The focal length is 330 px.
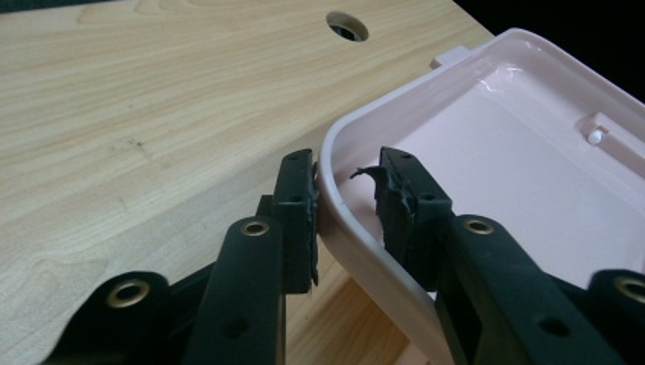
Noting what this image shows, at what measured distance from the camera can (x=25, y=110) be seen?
185mm

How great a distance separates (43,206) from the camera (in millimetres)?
163

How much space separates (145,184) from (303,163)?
12.4 cm

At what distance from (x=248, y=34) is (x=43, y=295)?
23.5 centimetres

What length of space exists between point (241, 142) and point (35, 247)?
0.121 m

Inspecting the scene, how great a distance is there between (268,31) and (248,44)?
0.102 ft

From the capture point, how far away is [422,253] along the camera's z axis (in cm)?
9.0

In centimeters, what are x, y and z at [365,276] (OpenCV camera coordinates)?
(1.3, 2.9, 10.2)

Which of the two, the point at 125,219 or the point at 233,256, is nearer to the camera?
the point at 233,256

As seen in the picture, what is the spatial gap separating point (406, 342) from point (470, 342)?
0.138 meters

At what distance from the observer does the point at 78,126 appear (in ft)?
0.624

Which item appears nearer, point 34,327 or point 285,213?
point 285,213

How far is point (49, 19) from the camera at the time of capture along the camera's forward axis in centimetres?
22.2

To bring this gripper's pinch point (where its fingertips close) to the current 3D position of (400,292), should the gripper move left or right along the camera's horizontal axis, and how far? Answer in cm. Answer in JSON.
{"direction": "right", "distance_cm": 1.7}

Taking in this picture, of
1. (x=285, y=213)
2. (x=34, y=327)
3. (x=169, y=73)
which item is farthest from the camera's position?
(x=169, y=73)

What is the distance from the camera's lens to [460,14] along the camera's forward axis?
0.472 meters

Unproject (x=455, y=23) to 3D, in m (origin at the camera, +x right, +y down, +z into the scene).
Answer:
(0.182, -0.219, 0.450)

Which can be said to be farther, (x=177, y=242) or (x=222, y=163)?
(x=222, y=163)

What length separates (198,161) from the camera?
0.676ft

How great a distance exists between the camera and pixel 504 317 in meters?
0.053

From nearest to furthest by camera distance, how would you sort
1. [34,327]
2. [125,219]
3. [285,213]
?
[285,213]
[34,327]
[125,219]

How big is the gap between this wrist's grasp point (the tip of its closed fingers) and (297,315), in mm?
106

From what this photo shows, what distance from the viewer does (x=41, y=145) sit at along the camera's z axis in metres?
0.178

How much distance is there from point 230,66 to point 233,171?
98 millimetres

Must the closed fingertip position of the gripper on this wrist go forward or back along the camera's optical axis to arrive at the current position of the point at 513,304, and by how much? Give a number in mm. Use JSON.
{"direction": "back", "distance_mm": 53}

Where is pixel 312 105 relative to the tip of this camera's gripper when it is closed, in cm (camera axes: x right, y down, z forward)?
(-1.3, -5.8, 16.0)

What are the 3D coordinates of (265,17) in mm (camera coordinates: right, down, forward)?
(-54, -155, 307)
